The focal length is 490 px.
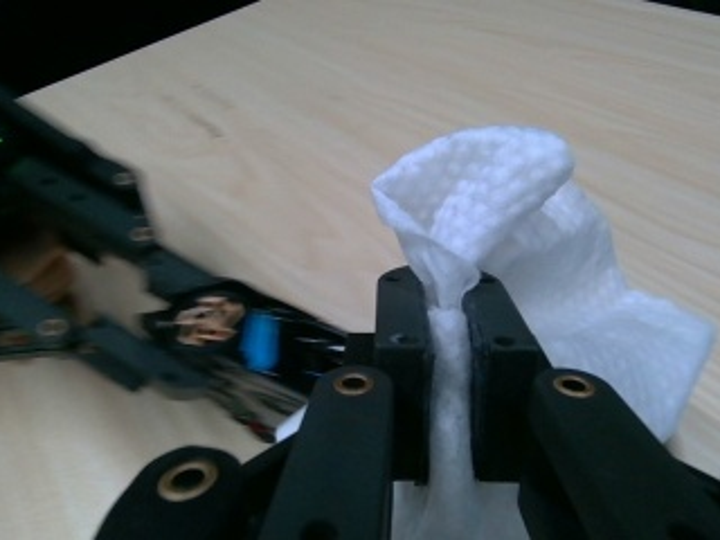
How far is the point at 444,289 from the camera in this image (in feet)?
0.307

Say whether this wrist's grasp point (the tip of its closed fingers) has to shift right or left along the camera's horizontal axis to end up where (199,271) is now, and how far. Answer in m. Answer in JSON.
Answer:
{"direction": "left", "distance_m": 0.066}

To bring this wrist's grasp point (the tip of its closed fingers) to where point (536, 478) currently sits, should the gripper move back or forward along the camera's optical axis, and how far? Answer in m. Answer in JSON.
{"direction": "back", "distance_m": 0.046}

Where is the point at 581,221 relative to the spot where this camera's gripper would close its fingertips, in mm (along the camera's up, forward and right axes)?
(19, 15, 44)

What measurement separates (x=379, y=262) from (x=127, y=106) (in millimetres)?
268

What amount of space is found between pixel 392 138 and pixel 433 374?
0.237 meters

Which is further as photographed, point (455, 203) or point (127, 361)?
point (127, 361)

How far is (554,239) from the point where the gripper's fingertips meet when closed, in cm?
3.9

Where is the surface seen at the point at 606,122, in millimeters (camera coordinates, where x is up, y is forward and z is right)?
(87, 279, 145)

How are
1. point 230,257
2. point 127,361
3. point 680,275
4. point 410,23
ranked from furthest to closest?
point 410,23, point 230,257, point 680,275, point 127,361

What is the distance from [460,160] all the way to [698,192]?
7.51 inches

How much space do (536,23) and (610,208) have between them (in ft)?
0.726

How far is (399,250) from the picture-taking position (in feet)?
0.774

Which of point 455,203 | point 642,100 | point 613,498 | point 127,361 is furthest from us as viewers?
point 642,100

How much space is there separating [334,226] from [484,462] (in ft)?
0.619

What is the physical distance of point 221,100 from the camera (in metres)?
0.368

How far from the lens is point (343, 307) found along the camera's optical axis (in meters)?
0.218

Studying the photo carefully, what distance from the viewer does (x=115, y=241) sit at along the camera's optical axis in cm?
16.6

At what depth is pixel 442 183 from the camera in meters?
0.109

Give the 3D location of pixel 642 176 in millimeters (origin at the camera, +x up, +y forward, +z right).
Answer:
(48, 244, 146)

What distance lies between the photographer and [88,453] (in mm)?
190

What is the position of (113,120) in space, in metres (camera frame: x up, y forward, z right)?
(0.111, 0.370, -0.182)

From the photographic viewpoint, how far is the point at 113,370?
0.156 meters

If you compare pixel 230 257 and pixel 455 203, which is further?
pixel 230 257

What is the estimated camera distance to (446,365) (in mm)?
86

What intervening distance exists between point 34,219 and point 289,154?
0.152 meters

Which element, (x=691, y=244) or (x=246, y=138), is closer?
(x=691, y=244)
